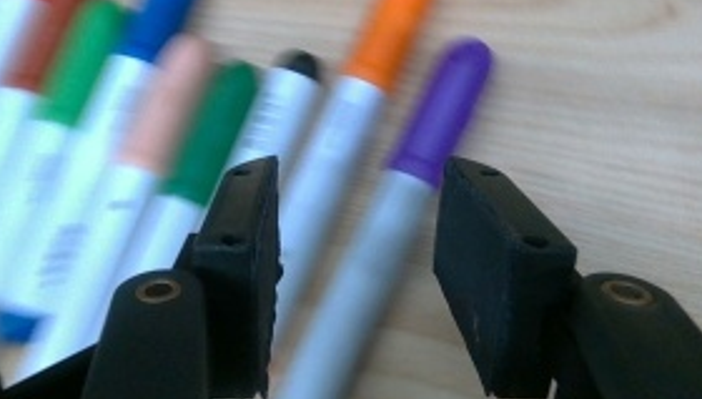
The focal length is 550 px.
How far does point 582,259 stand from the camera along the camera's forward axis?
0.154 m

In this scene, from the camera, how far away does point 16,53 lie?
0.548 ft

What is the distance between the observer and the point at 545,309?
0.078 m

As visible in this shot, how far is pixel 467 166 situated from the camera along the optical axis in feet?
0.332

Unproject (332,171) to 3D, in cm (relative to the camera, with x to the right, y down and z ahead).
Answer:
(-0.6, -0.8, 15.1)

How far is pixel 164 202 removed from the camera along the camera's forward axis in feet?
0.494

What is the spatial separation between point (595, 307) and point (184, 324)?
0.167 feet

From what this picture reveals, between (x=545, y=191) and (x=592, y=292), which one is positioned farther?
(x=545, y=191)

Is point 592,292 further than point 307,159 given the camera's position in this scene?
No

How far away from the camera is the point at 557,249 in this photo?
0.076 metres

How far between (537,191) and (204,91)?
0.102m

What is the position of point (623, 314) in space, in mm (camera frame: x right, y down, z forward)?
(33, 14, 70)

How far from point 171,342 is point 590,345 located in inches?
1.96

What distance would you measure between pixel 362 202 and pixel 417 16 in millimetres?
59

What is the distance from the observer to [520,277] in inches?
3.01

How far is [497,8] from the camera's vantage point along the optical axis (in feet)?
0.578

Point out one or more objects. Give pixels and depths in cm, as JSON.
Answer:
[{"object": "markers", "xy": [151, 119], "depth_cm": 15.6}]

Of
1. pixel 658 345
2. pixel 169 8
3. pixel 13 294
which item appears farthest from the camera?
pixel 169 8
